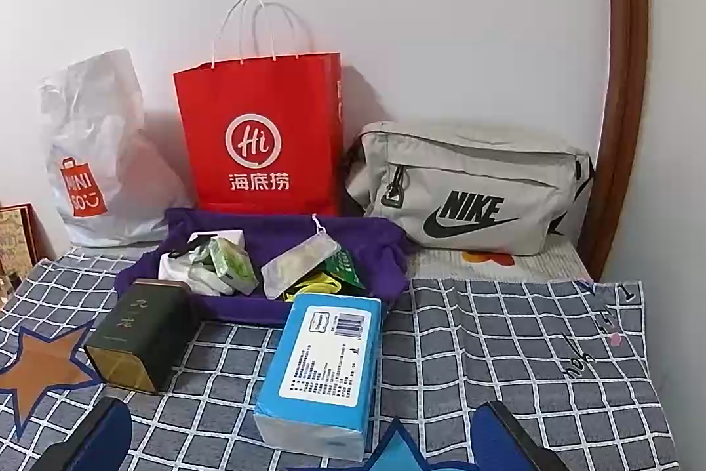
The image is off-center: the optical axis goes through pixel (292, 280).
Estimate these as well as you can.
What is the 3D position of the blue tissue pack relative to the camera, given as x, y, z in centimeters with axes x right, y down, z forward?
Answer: (1.2, 8.5, 32.0)
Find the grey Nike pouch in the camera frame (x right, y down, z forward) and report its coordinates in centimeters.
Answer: (24.6, -13.8, 51.8)
